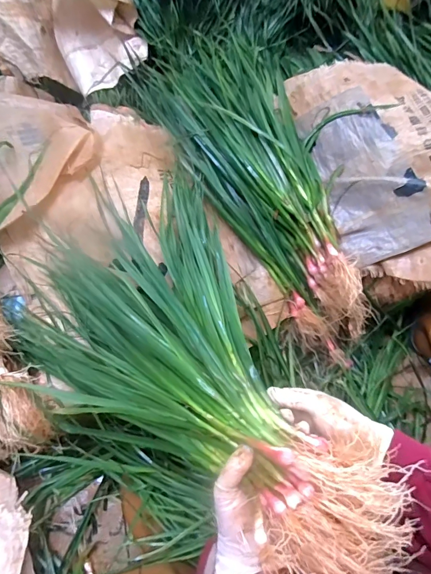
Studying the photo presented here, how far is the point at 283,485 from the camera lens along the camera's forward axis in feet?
1.101

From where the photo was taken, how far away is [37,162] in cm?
66.4

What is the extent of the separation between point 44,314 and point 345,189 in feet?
1.793

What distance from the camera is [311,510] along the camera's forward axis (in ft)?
1.017

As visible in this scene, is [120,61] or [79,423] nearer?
[79,423]

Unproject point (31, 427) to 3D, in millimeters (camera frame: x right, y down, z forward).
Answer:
(-266, 204, 540)

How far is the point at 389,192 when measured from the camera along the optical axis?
616 millimetres

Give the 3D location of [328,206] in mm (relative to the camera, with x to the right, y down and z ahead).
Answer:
(203, -144, 666)

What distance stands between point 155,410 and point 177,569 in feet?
0.766

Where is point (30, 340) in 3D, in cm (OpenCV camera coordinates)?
(-27.8, 8.1, 56.1)

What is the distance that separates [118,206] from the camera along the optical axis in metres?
0.588

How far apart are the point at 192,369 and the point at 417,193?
1.520 ft

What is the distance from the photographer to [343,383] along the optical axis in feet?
2.259

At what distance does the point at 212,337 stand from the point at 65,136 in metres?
0.475

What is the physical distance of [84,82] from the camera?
79.5cm

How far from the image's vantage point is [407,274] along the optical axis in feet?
2.069

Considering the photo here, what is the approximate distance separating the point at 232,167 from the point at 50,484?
0.648 metres

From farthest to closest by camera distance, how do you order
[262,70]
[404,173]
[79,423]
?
[262,70]
[404,173]
[79,423]

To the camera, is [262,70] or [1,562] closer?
[1,562]

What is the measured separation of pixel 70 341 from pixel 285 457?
37.5cm

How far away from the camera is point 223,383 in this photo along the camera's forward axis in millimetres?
401

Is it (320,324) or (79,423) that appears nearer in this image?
(79,423)

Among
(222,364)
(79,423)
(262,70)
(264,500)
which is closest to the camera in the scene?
(264,500)
